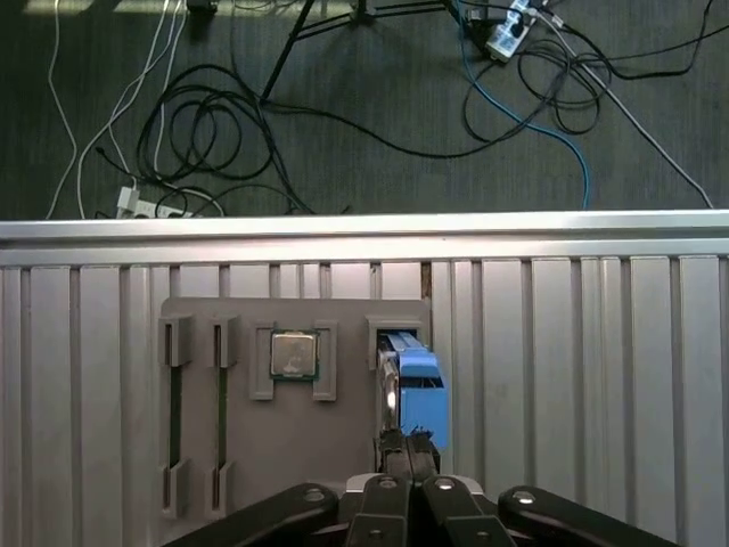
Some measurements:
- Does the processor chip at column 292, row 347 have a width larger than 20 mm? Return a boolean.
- True
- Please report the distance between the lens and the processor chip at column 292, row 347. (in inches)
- 13.2 in.
